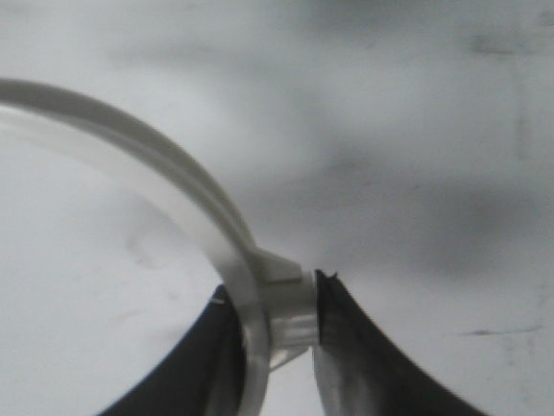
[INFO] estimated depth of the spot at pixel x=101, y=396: 8.6 in
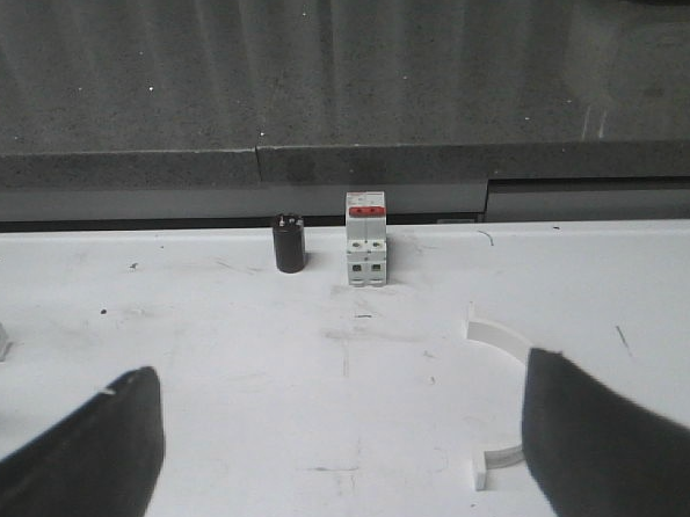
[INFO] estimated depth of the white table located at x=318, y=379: 17.5 in
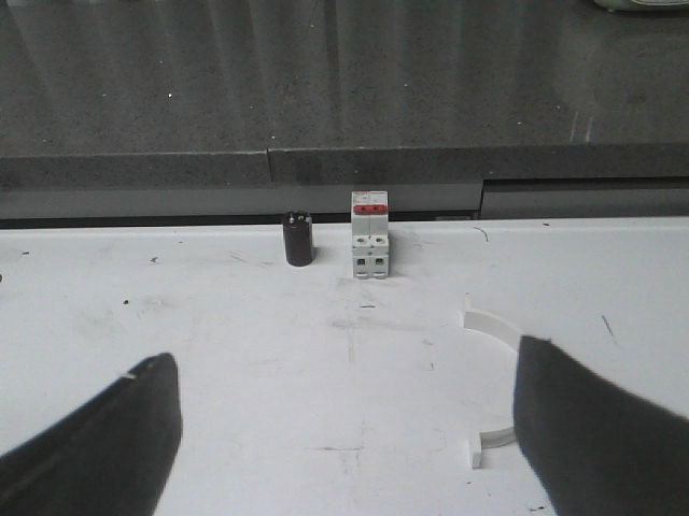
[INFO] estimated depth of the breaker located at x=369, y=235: 19.9 in
